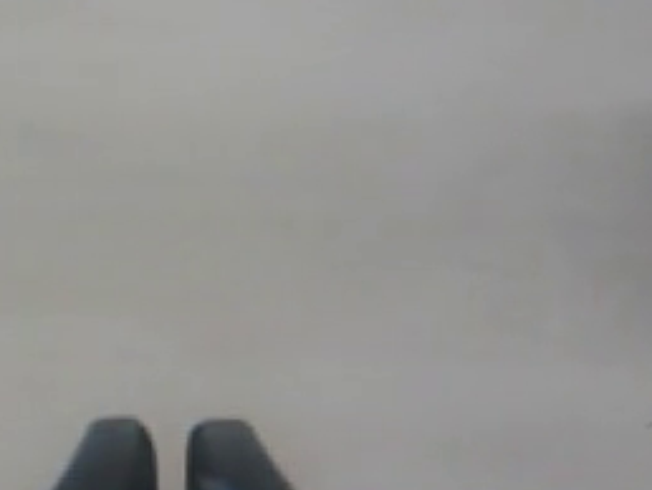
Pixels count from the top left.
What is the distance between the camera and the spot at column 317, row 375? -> approx. 37.8 centimeters
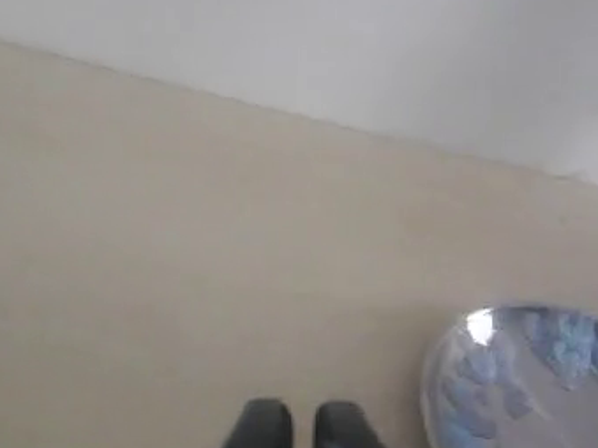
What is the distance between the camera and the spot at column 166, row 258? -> approx. 46.9 centimeters
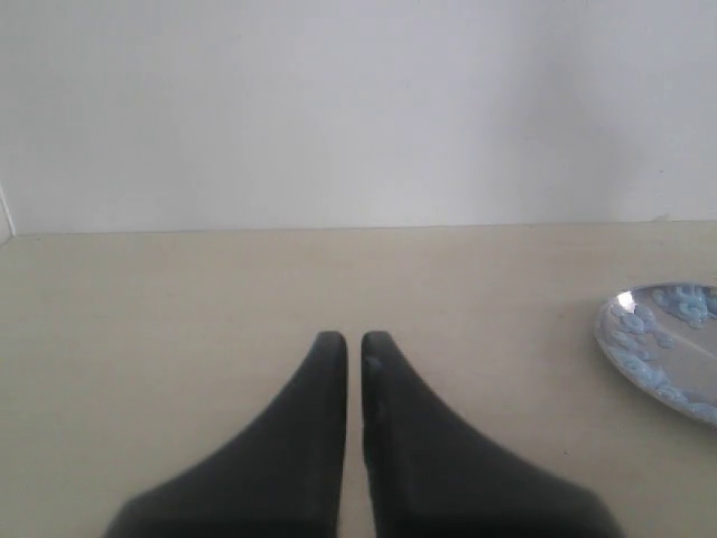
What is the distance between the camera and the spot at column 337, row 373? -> approx. 9.5 centimeters
